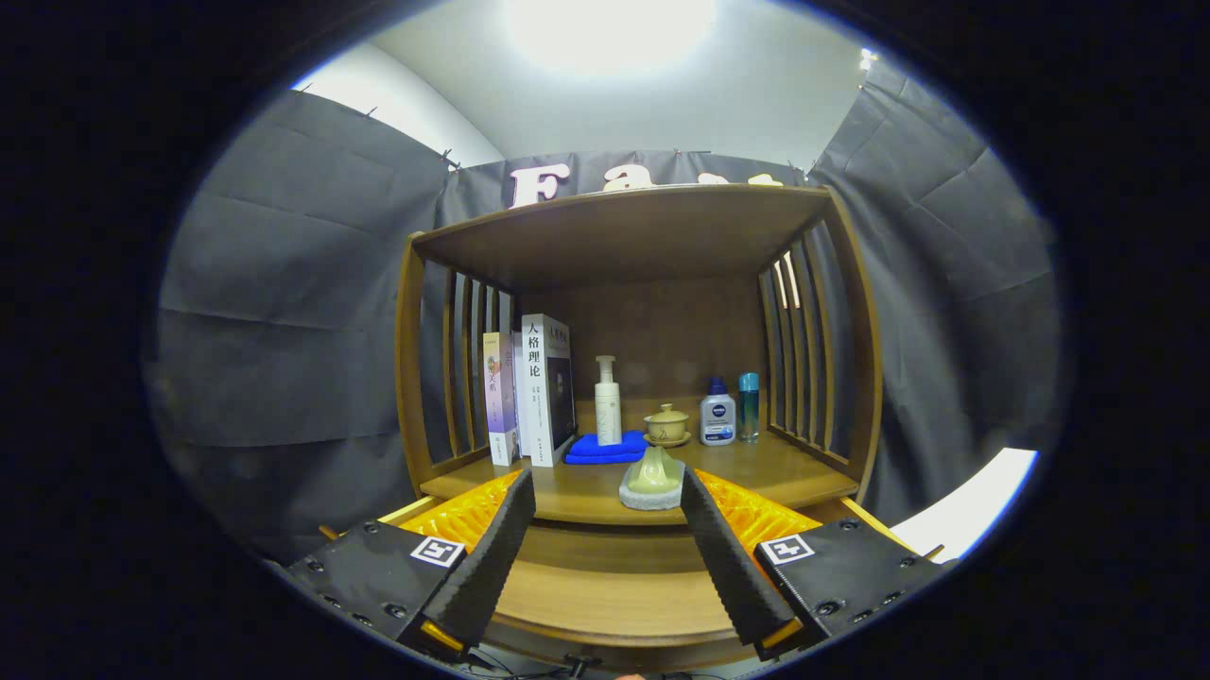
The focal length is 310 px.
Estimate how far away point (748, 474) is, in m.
0.358
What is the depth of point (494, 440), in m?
0.443
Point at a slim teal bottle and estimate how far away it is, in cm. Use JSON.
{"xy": [750, 381], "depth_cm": 50.3}
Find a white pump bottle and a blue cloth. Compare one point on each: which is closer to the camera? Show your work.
White pump bottle: pixel (607, 393), depth ≈ 53.0 cm
Blue cloth: pixel (586, 454), depth ≈ 46.2 cm
Depths: 46.2 < 53.0
Answer: blue cloth
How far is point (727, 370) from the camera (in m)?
0.600
